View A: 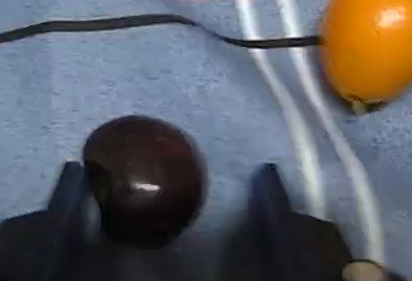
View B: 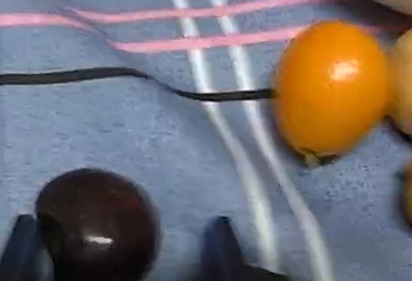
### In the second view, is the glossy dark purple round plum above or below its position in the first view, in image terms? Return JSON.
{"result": "below"}

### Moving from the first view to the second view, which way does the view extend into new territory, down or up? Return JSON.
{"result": "up"}

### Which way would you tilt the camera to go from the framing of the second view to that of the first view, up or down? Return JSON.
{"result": "down"}

